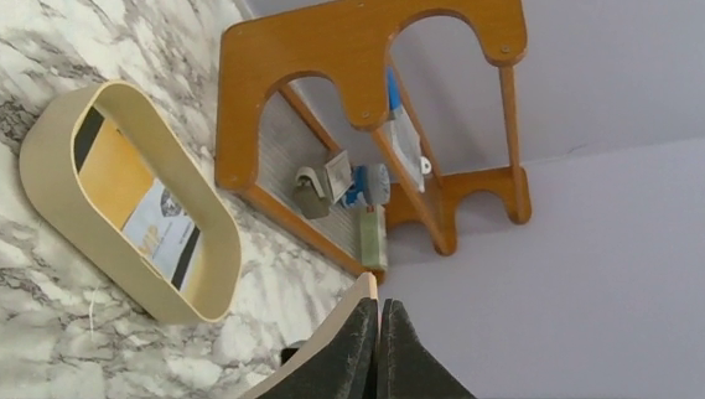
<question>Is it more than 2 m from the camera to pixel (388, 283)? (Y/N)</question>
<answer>N</answer>
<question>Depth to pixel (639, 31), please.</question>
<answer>0.690 m or so.</answer>
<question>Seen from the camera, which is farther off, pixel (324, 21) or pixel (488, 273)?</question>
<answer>Pixel (488, 273) is the more distant one.</answer>
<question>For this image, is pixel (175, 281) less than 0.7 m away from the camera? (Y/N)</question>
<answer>Y</answer>
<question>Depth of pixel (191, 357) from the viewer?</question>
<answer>Roughly 0.454 m.</answer>
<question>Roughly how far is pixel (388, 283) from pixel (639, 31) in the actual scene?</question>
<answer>It's about 0.559 m.</answer>
